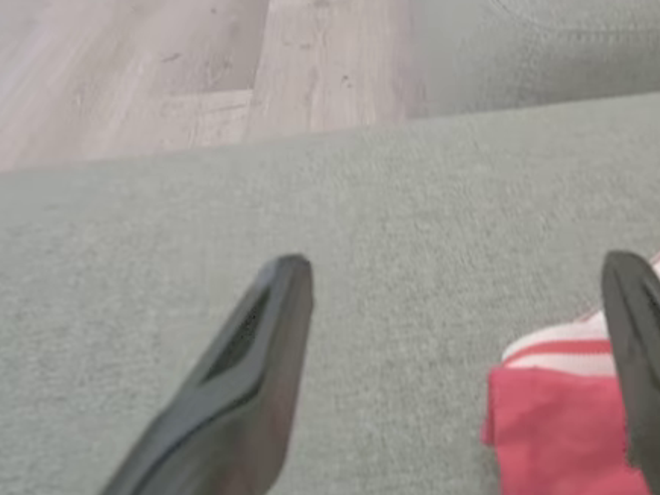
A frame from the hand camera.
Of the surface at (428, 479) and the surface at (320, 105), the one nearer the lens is the surface at (428, 479).
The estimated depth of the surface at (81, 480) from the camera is 190 mm.
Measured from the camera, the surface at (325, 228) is 255 mm away.
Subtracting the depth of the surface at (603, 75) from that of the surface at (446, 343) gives -255 mm.
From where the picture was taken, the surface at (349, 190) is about 273 mm away.
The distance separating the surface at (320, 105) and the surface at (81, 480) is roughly 941 mm.
